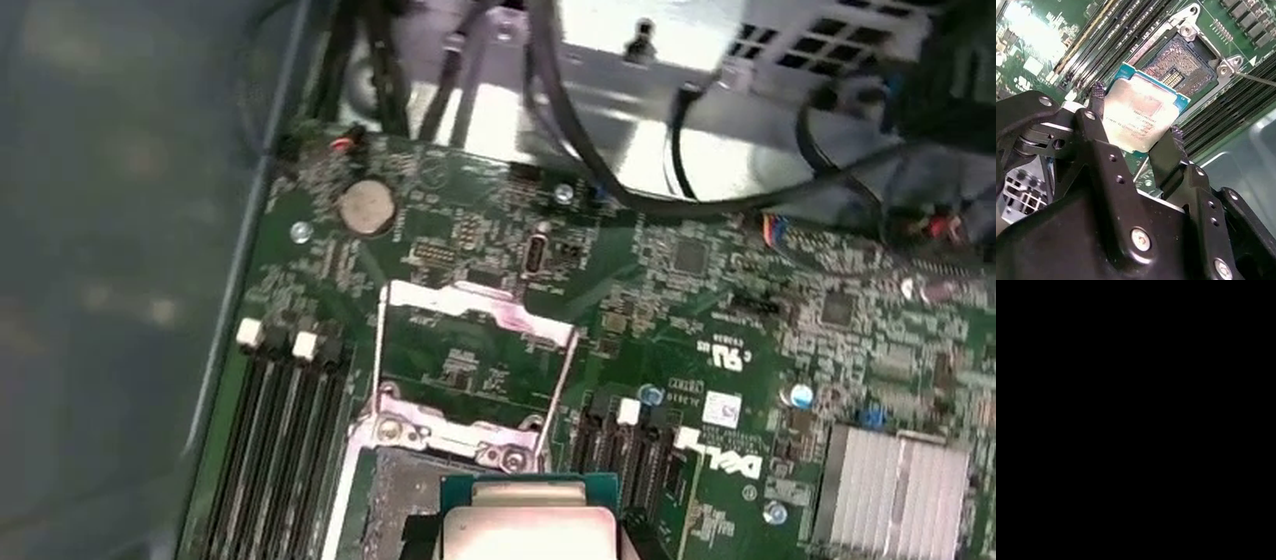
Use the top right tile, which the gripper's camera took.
**Question:** Judge whether point <1078, 237> lies more than 4.4 cm away from the camera.
**Answer:** yep

**Question:** Find the depth of point <1211, 4>.
**Answer:** ~18.1 cm

**Question:** Can you tell me whether the cpu located at <1142, 115> or point <1172, 254> is closer to the camera?
**Answer:** point <1172, 254>

**Question:** how far away is point <1154, 99> from the camera in this shot
**Answer:** ~13.9 cm

**Question:** Need depth of point <1103, 179> from the camera.
**Answer:** ~7.4 cm

**Question:** How far into the scene is point <1205, 236>, counting from the camera?
**Answer:** ~7.7 cm

